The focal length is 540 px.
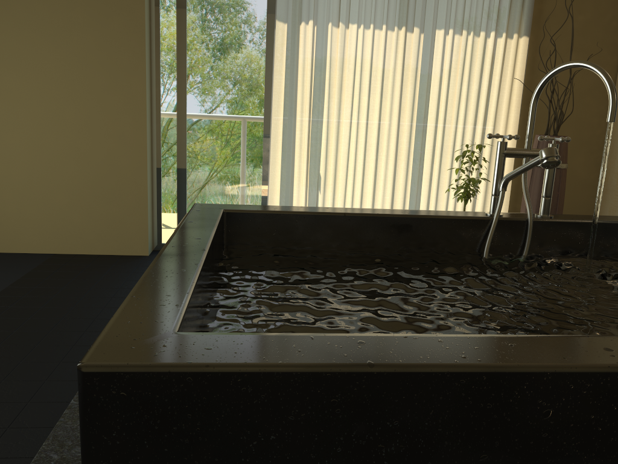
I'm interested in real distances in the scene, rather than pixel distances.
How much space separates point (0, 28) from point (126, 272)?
175 centimetres

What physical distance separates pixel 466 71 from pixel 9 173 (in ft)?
10.4

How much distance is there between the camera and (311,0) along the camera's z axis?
11.5 feet

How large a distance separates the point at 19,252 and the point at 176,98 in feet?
4.99

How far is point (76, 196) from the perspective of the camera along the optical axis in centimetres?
366

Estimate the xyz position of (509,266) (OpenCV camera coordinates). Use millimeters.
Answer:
(569, 121, 1516)

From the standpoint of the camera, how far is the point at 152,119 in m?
3.76

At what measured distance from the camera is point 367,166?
12.3 feet

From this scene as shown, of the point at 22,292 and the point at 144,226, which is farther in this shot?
the point at 144,226

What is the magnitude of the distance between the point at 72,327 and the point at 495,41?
316cm

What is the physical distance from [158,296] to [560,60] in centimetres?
379

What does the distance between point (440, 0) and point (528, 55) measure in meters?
0.74

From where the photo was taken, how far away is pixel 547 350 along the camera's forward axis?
68 centimetres

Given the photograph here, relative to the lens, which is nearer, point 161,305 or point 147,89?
point 161,305

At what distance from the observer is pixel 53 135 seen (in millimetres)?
3567

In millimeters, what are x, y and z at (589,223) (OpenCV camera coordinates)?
(865, -2, 1649)

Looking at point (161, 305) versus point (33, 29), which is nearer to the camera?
point (161, 305)

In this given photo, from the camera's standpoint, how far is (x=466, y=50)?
12.0 ft

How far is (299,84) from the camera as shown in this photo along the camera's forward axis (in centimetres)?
360

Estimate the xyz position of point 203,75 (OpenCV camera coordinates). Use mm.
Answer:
(-735, -1032, 3736)

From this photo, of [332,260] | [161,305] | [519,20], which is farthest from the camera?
[519,20]

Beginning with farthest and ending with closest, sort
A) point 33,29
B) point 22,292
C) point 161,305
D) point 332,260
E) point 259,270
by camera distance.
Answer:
point 33,29
point 22,292
point 332,260
point 259,270
point 161,305

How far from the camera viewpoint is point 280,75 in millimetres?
3576
